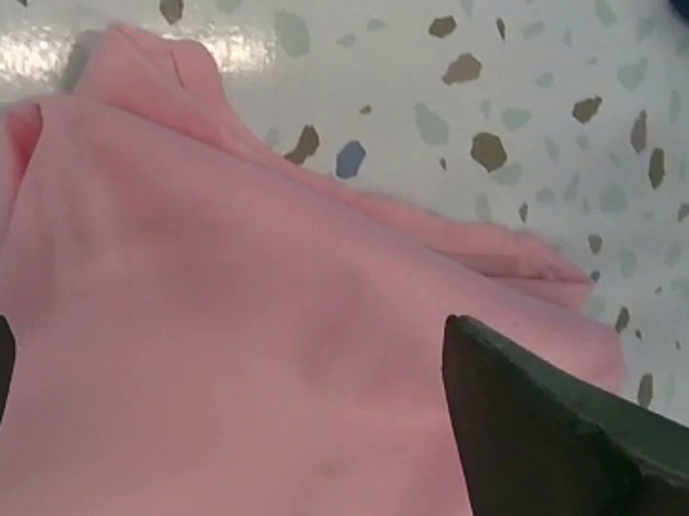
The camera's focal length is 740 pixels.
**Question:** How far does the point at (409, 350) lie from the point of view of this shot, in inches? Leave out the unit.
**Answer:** 10.6

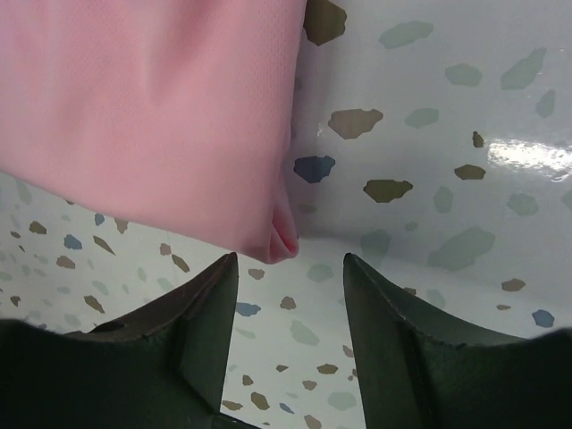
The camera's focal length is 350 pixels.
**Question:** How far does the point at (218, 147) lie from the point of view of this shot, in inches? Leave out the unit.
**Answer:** 5.6

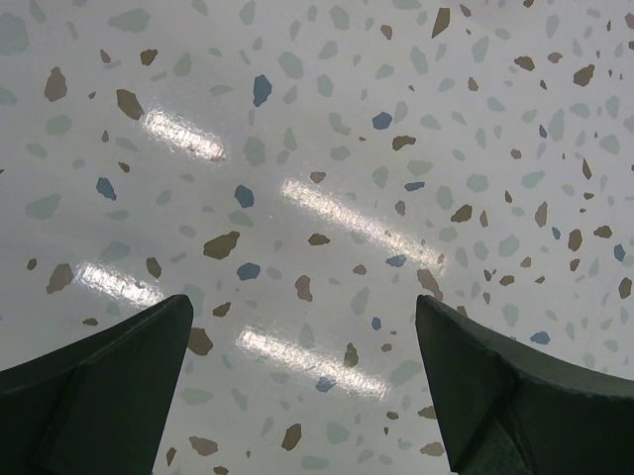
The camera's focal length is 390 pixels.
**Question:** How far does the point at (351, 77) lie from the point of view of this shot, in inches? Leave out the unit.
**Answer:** 10.9

